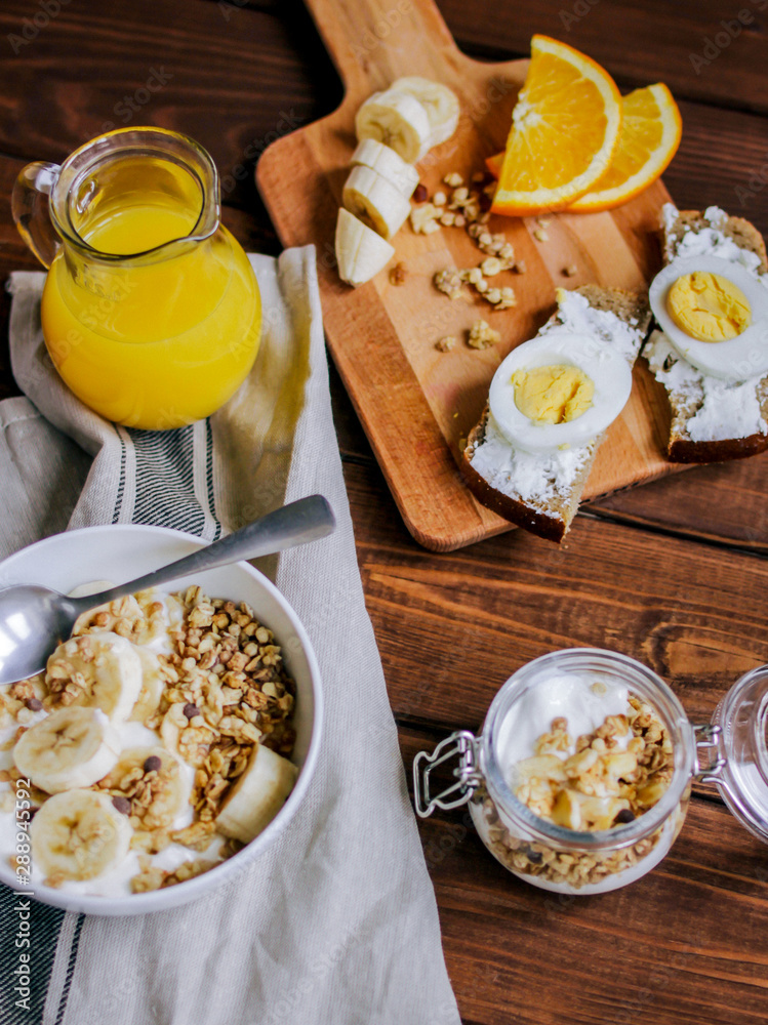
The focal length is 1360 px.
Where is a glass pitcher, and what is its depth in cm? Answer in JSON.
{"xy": [139, 278], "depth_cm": 46.4}
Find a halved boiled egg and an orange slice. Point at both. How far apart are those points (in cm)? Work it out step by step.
Halved boiled egg: at (559, 392), depth: about 51.7 cm
Orange slice: at (631, 150), depth: about 57.3 cm
Gap in the image plane: about 11.3 cm
Depth gap = 57.3 - 51.7 = 5.6 cm
Total distance = sqrt(gap in the image plane^2 + depth gap^2) = sqrt(11.3^2 + 5.6^2) = 12.6 cm
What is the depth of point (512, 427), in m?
0.517
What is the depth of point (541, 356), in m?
0.528
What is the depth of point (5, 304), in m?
0.548
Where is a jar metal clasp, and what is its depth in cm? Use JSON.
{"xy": [460, 774], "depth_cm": 46.7}
